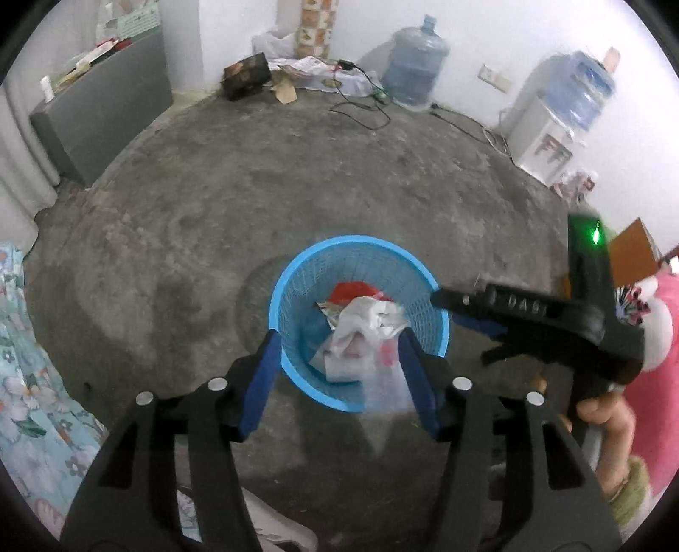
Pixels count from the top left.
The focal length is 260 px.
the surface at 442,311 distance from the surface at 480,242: 0.471m
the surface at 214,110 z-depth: 0.804m
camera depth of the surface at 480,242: 0.710m
